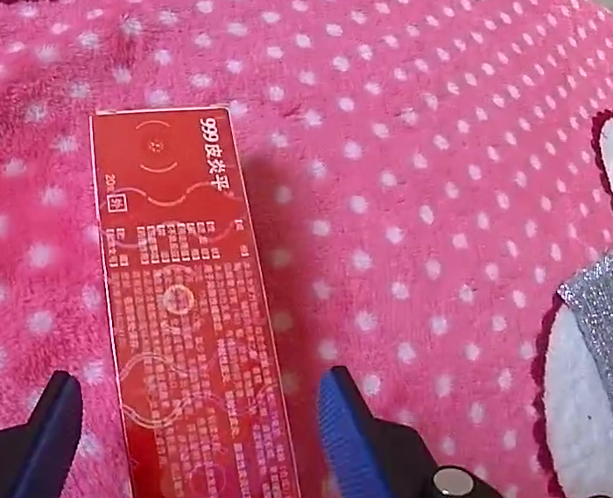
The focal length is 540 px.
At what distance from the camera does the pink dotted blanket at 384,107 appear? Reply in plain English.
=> It's roughly 209 millimetres from the lens.
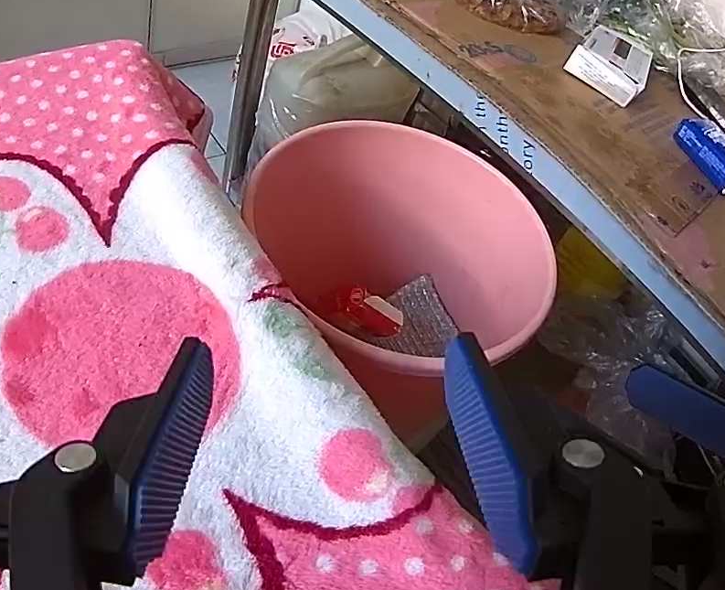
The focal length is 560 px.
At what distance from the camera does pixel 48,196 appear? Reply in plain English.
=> It's roughly 272 millimetres from the lens.
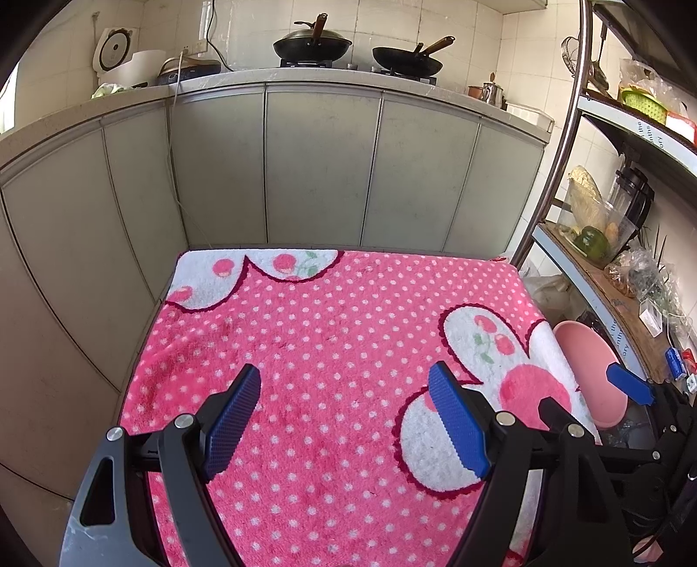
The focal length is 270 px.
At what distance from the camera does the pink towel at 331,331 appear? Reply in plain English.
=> It's roughly 277 millimetres from the lens.
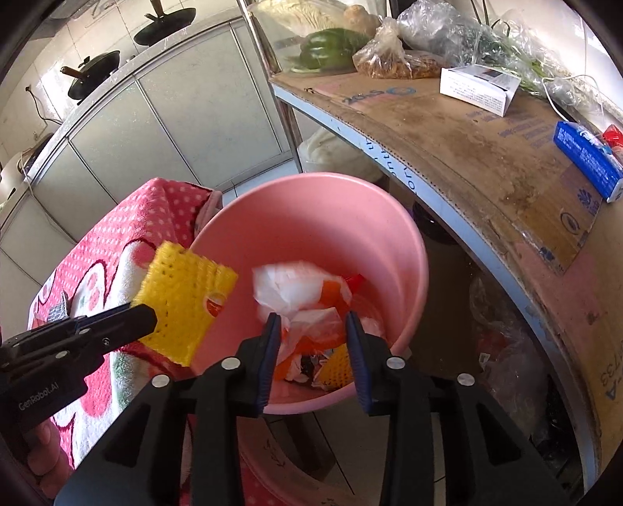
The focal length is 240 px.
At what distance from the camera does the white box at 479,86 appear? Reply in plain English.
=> It's roughly 125 millimetres from the lens.
